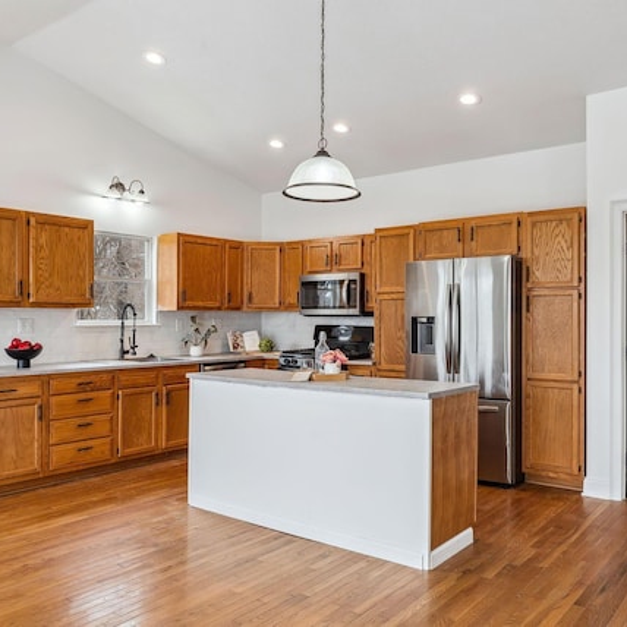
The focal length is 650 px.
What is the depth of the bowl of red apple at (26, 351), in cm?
494.5
